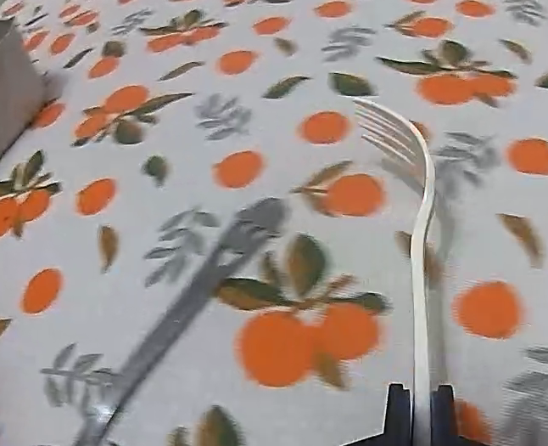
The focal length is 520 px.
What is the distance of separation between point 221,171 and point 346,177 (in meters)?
0.053

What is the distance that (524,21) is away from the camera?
0.253 m

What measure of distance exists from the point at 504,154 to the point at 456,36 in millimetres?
94

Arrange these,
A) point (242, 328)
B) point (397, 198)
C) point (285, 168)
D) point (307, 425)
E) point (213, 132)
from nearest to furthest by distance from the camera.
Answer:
point (307, 425)
point (242, 328)
point (397, 198)
point (285, 168)
point (213, 132)

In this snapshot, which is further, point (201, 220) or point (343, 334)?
point (201, 220)

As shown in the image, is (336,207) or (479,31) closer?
(336,207)

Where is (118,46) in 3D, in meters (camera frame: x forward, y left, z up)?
(0.318, 0.106, 0.113)

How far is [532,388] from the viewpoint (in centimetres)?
13.0

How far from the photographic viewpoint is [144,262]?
0.194 m

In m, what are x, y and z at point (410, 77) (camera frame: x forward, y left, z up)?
(0.232, -0.061, 0.069)

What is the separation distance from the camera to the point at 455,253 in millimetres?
166

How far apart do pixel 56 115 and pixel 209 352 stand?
0.191 metres

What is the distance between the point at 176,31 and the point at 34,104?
0.321 ft

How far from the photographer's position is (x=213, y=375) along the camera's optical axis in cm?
15.8

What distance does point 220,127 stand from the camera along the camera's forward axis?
235 mm

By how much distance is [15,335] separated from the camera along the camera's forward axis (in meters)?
0.187

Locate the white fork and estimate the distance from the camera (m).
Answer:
(418, 245), 0.157 m

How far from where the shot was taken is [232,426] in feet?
0.477
